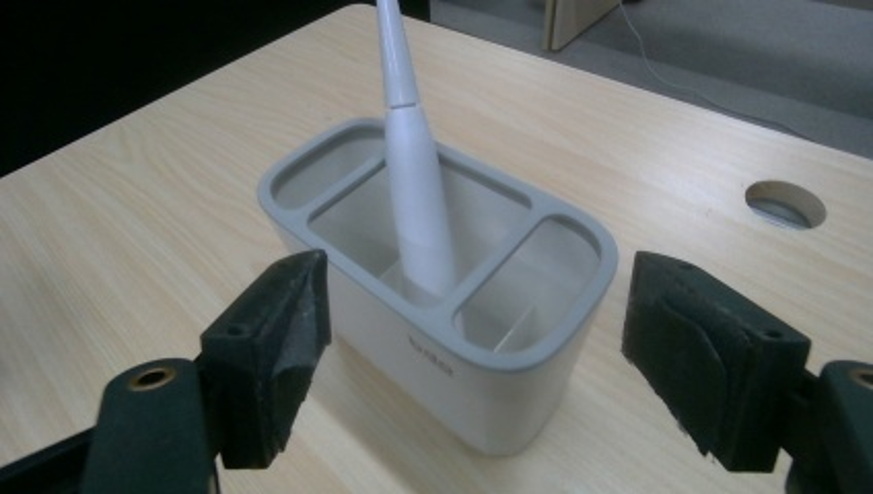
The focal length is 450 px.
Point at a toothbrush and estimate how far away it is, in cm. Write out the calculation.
Location: (410, 147)
Opposite edges: (385, 154), (436, 147)
Size in the image = √((436 - 385)² + (154 - 147)²) = 51 px
Physical size ≈ 2.2 cm
Distance from the camera = focal length · physical size / size in the image = 450 · 2.2 / 51 = 19.4 cm
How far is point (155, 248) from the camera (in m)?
0.33
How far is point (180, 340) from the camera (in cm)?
27.8
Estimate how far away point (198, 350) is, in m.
0.27
